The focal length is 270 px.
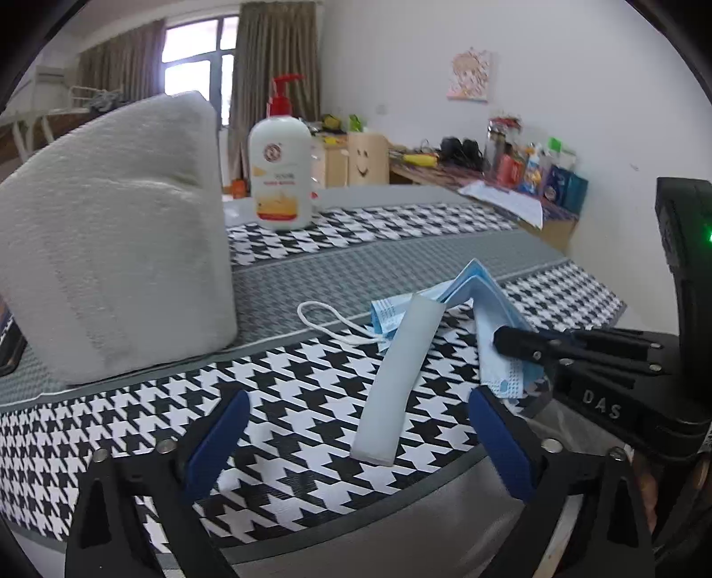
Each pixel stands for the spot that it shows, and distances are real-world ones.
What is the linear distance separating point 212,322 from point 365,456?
0.114 m

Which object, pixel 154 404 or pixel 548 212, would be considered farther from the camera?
pixel 548 212

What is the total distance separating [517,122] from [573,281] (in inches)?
37.61

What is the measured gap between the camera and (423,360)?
16.6cm

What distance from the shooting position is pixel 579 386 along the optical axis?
0.087 m

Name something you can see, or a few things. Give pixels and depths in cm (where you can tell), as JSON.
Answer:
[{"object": "white lotion pump bottle", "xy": [281, 174], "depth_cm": 26.9}, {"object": "pale grey flat strip", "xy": [396, 378], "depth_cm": 15.4}, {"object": "large white foam block", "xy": [116, 240]}, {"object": "cluttered desk", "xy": [449, 175], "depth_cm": 74.9}]

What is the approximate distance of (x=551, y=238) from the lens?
0.707 metres

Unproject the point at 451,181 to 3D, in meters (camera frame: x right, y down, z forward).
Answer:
(0.263, -0.363, 0.680)

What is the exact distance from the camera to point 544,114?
2.209 ft

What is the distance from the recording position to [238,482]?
105 mm

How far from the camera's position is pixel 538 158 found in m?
0.735

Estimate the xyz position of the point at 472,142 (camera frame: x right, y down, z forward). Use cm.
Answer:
(49.9, -73.2, 95.8)

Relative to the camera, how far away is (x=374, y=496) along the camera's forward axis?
0.108 meters

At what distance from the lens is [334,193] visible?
464 mm

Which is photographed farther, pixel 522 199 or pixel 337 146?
pixel 337 146

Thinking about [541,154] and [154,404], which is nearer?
[154,404]

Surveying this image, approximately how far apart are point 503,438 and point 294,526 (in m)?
0.096

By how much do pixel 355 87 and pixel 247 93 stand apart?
141.2cm
